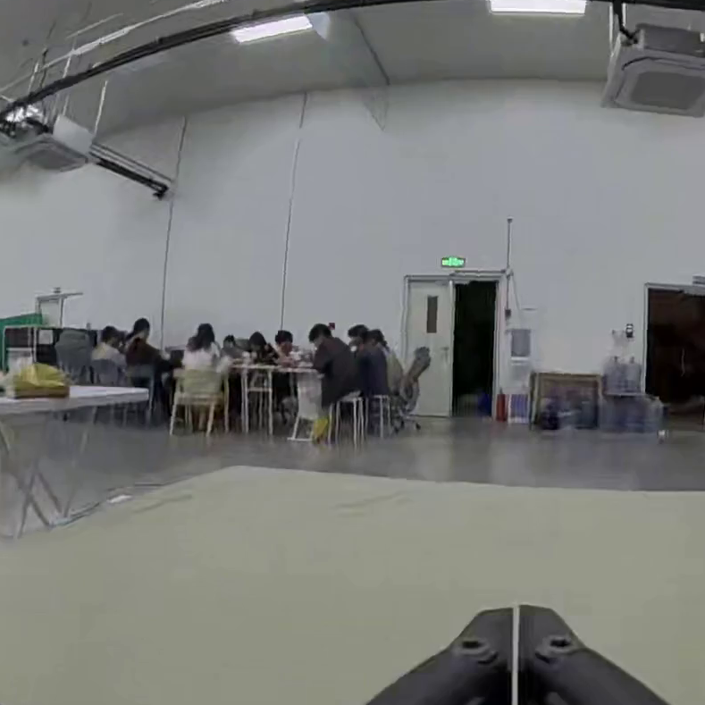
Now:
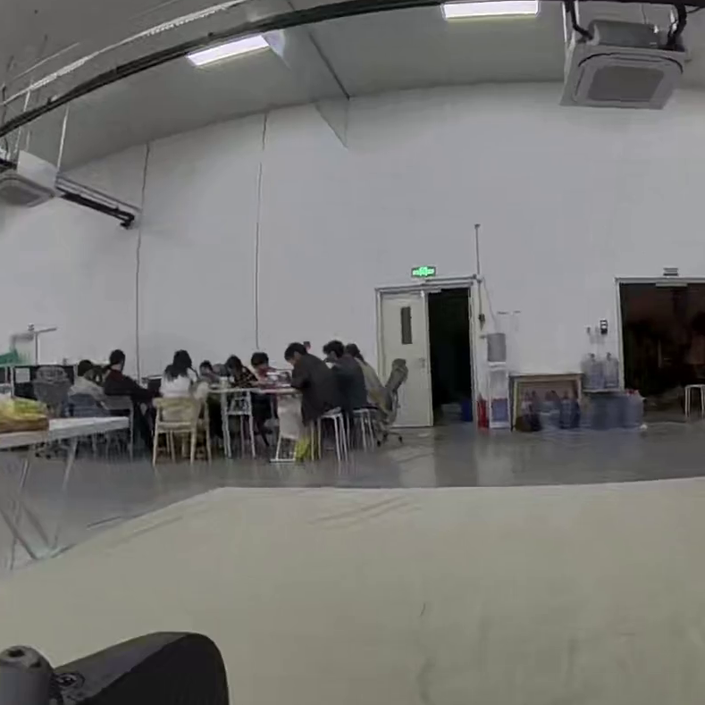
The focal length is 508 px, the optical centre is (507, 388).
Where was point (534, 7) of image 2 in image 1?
[581, 7]
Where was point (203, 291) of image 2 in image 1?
[231, 266]
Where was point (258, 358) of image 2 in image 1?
[282, 337]
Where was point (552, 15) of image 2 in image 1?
[599, 16]
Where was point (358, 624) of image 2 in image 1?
[368, 617]
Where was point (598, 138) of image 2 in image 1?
[636, 141]
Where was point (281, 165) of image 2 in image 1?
[317, 147]
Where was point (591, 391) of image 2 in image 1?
[612, 394]
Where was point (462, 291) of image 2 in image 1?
[490, 285]
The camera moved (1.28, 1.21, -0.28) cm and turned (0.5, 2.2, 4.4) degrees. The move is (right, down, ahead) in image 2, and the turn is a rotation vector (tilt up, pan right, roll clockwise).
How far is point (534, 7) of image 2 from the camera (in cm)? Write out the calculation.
Match in image 1: (581, 7)
Lens distortion: too large to triangulate
Estimated depth ~ 509.3 cm
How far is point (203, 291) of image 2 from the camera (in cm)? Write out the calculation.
Match in image 1: (231, 266)
Lens distortion: too large to triangulate
Estimated depth ~ 712.6 cm
